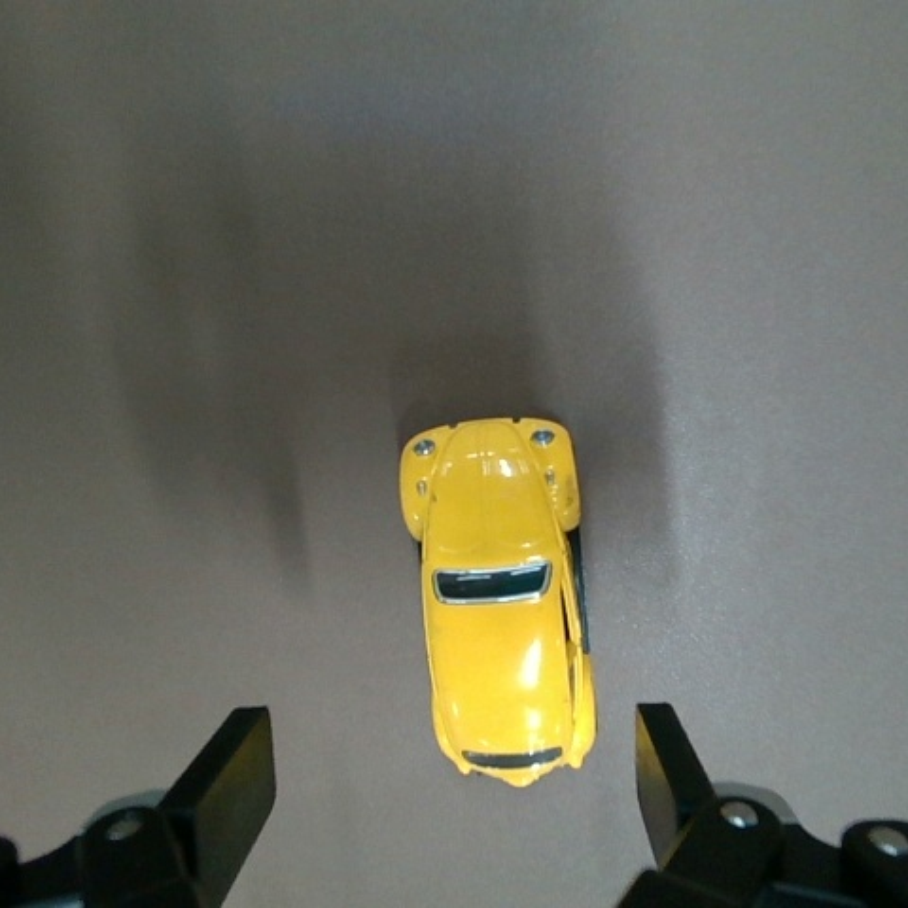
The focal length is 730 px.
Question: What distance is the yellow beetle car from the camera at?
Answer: About 18.1 centimeters

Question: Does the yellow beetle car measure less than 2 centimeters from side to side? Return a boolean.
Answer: False

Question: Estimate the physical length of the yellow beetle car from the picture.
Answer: About 9.4 centimeters

